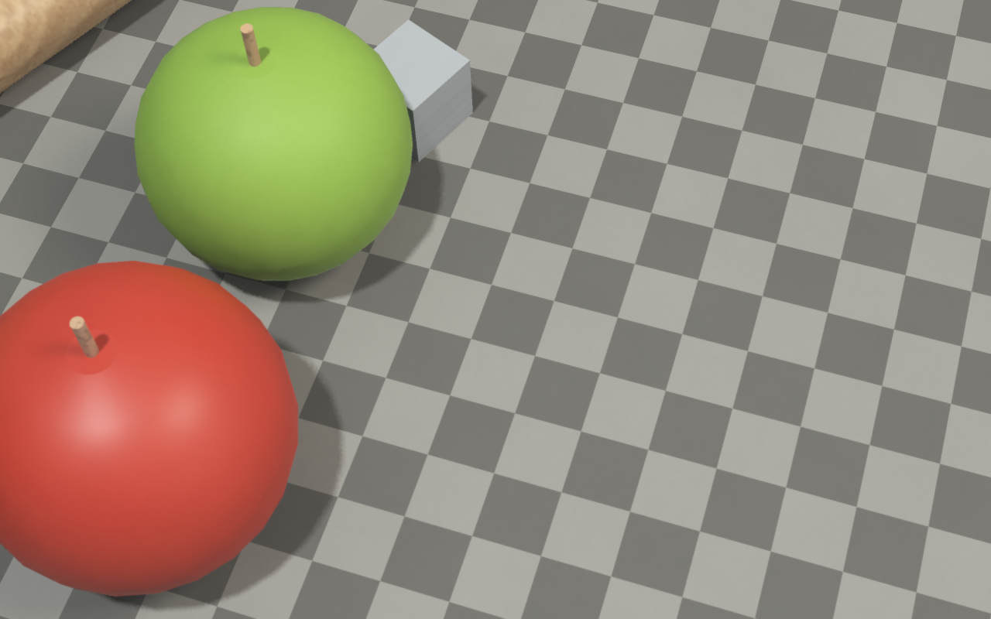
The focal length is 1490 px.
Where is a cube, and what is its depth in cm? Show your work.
Position in the image: (428, 84)
Endpoints: (409, 20), (449, 133)
Span in the image = √((449 - 409)² + (133 - 20)²) = 120 px
Physical span ≈ 2.9 cm
Distance = focal length × physical span / span in the image = 1490 × 2.9 / 120 = 36.0 cm
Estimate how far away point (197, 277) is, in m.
0.287
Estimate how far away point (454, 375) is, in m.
0.329
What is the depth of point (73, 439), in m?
0.260
